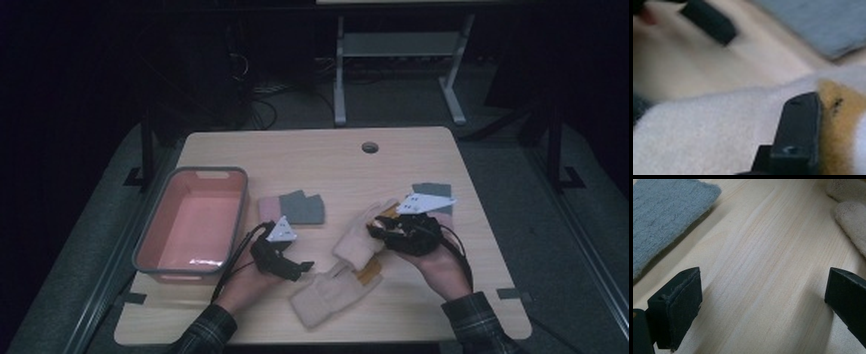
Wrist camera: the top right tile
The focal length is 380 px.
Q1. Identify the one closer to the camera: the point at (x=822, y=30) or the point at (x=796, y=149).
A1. the point at (x=796, y=149)

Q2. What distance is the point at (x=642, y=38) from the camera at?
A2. 319 mm

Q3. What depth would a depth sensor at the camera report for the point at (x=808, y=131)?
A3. 83 mm

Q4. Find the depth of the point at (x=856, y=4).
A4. 280 mm

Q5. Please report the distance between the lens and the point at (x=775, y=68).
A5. 271 mm

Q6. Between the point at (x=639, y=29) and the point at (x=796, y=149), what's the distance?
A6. 275 mm

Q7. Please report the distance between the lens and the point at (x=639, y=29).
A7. 327 mm

